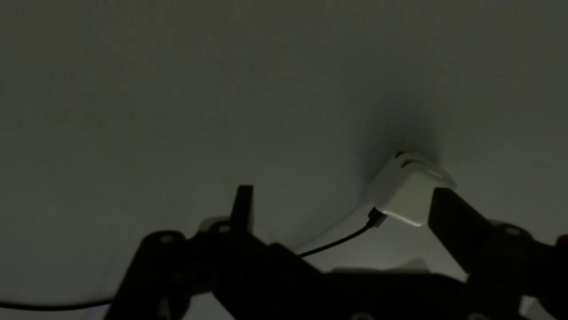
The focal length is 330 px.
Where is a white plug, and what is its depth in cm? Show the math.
Location: (405, 182)
Opposite edges: (390, 215), (431, 161)
Size in pixels = sqrt((431 - 390)^2 + (215 - 161)^2) = 68 px
True size: about 4.9 cm
Depth = focal length * true size / size in pixels = 330 * 4.9 / 68 = 23.8 cm
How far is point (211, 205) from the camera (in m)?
0.261
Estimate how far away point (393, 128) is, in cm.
23.7
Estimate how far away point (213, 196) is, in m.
0.256
